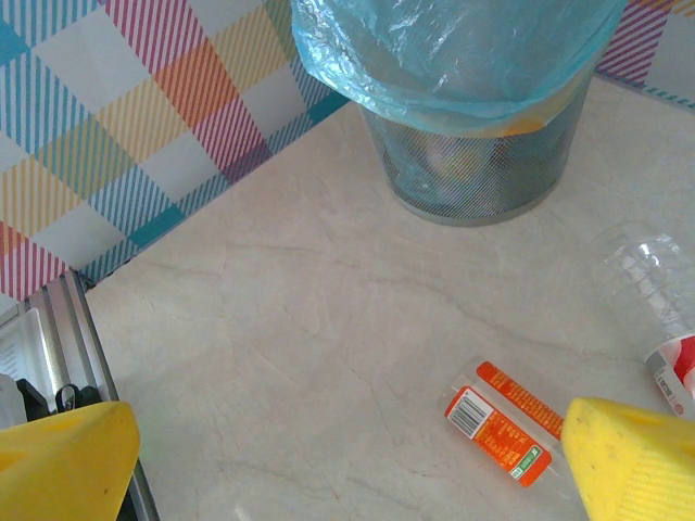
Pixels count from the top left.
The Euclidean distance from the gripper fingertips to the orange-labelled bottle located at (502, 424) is 25.9 cm.
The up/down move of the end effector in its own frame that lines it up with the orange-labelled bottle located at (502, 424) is 17.0 cm down.
